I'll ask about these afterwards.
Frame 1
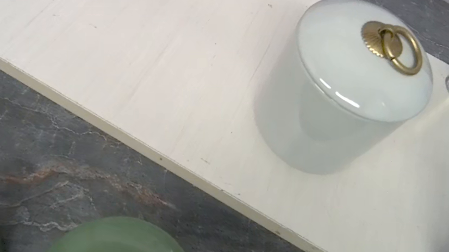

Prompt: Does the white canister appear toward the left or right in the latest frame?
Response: right

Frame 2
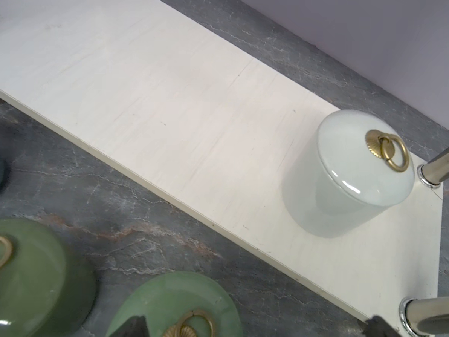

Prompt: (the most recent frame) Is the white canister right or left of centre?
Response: right

